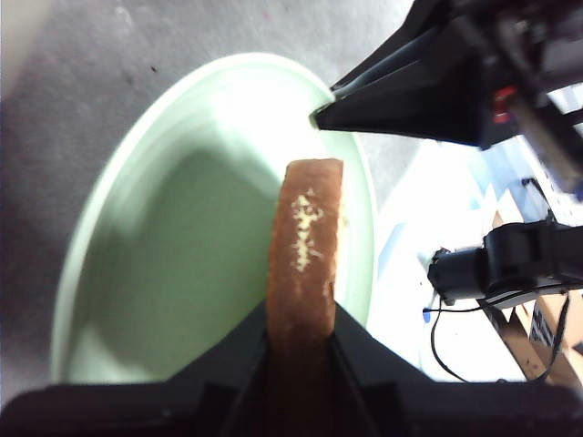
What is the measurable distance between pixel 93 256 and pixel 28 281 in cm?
10.4

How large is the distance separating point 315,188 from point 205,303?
0.132m

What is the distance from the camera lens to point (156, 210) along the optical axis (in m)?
0.202

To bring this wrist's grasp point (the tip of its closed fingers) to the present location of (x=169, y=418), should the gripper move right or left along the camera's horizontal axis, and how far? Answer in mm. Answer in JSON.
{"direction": "left", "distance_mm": 17}

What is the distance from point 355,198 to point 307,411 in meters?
0.177

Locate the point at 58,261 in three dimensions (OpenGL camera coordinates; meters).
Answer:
(-0.145, -0.026, -0.252)

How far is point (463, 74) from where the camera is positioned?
0.202 metres

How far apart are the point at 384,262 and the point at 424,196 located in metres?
0.147

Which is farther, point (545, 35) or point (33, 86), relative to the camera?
point (33, 86)

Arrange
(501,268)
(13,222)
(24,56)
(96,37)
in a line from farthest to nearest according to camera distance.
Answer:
1. (501,268)
2. (96,37)
3. (24,56)
4. (13,222)

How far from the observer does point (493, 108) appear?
0.667ft

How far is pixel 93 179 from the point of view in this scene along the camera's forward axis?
0.274 metres

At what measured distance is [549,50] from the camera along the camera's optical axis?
19.1 centimetres

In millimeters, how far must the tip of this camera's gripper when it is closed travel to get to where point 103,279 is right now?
102

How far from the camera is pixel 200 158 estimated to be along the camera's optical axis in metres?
0.212

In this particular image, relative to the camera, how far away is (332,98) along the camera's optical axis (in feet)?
0.753

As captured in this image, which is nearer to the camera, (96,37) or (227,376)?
(227,376)

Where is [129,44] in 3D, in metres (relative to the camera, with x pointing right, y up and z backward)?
(-0.128, 0.133, -0.316)

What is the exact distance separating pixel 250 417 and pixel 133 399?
3.8cm

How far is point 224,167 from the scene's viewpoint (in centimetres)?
22.2

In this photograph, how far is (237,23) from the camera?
400 millimetres

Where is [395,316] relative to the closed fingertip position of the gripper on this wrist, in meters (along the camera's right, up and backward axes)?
(0.108, -0.080, -0.341)

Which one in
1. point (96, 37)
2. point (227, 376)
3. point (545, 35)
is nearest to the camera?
point (227, 376)

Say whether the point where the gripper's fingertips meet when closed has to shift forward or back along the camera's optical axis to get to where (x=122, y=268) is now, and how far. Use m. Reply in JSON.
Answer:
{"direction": "forward", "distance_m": 0.065}

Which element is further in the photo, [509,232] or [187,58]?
[509,232]

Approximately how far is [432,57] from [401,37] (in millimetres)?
35

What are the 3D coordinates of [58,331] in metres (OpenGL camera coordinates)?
(-0.072, -0.034, -0.125)
